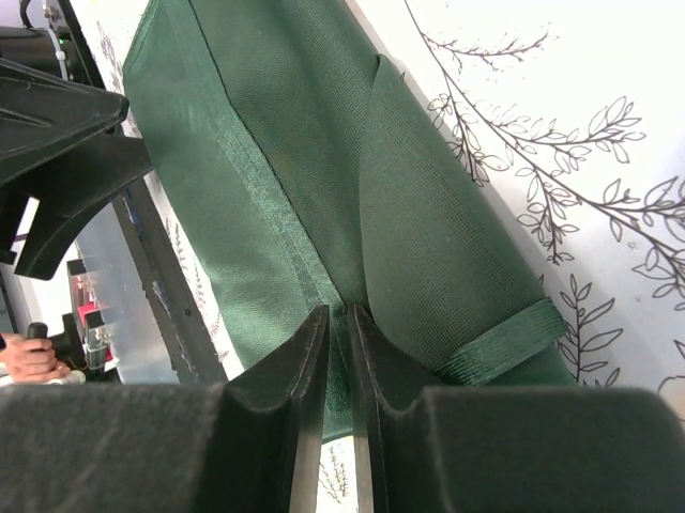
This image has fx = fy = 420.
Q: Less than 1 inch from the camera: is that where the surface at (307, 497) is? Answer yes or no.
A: no
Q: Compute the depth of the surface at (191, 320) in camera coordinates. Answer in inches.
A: 12.7 inches
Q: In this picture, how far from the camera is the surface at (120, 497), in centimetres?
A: 2.9 centimetres
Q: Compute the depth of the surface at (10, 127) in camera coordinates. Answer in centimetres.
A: 20.3 centimetres
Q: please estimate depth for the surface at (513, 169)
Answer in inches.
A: 3.8 inches
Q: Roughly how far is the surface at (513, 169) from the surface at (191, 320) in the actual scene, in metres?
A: 0.281 metres
